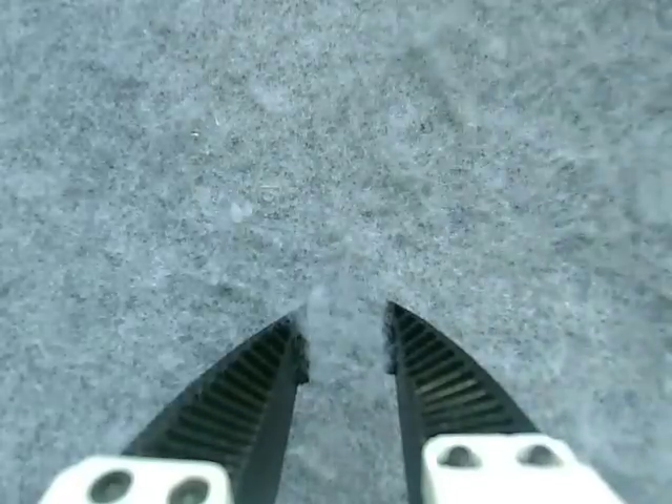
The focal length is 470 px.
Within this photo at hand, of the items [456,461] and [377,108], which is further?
[377,108]

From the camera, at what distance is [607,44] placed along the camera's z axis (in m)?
0.137

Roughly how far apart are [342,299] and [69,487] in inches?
3.26

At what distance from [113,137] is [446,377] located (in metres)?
0.121

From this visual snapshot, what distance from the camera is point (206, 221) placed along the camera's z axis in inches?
5.66

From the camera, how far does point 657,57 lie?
135mm

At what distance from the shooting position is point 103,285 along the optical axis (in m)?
0.145

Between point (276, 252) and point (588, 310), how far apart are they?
0.292 ft

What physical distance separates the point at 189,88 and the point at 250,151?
0.028 meters

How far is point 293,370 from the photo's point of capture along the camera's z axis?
11.4 centimetres

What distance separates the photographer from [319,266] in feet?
0.457

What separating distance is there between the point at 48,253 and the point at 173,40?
0.252 feet

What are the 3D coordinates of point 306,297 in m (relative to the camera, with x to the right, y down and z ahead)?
(-0.008, 0.014, 0.139)

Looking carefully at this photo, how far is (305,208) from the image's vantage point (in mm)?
141

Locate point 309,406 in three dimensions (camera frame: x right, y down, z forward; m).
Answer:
(-0.007, 0.044, 0.136)

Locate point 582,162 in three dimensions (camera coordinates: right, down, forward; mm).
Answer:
(70, -25, 135)

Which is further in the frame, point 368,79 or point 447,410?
point 368,79

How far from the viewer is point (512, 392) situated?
0.431 feet

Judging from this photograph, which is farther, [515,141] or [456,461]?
[515,141]

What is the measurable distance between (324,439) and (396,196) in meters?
0.072

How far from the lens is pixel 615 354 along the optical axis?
0.129m
